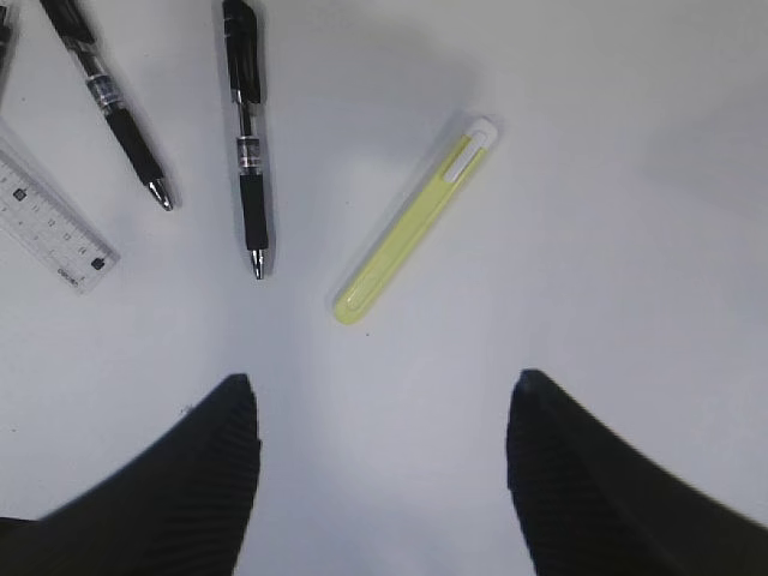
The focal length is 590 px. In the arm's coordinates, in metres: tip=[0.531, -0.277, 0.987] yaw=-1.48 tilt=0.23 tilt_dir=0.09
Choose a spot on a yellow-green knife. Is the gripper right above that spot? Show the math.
Yellow-green knife: pixel (415, 222)
Spot straight below the gripper: (373, 240)
Error right in the image ~ 0.022 m
Error up in the image ~ 0.010 m
Image right, in the arm's axes = (cos(yaw), sin(yaw)) = (cos(-1.48), sin(-1.48)) = (0.091, -0.996)
Image up, in the arm's axes = (-sin(yaw), cos(yaw)) = (0.996, 0.091)
Move = error right * image right + error up * image up = 0.022 * (0.091, -0.996) + 0.010 * (0.996, 0.091) = (0.012, -0.021) m
Target = tip + move = (0.531, -0.277) + (0.012, -0.021) = (0.543, -0.298) m
Length of the move = sqrt(0.012**2 + (-0.021)**2) = 0.024 m
Lined up (within 0.02 m)? 0.024 >= 0.02, so no
